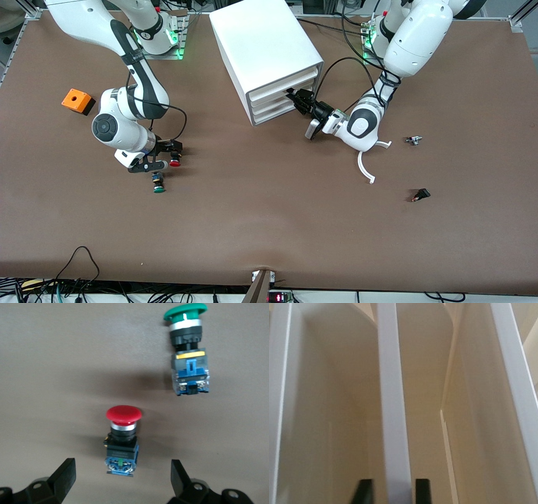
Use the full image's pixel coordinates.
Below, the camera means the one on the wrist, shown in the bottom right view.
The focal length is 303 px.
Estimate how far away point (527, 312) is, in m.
0.255
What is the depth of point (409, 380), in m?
0.340
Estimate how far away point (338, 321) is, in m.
0.241
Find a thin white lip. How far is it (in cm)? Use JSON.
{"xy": [394, 425], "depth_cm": 15.9}
